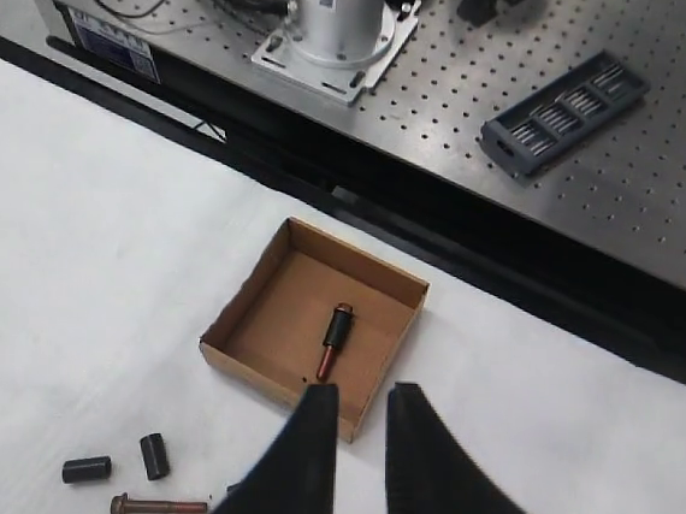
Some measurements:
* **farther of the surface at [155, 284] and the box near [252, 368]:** surface at [155, 284]
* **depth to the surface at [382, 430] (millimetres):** 513
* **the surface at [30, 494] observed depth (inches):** 19
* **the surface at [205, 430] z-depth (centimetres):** 51
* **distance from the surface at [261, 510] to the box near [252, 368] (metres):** 0.42
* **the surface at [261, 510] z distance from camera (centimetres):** 7
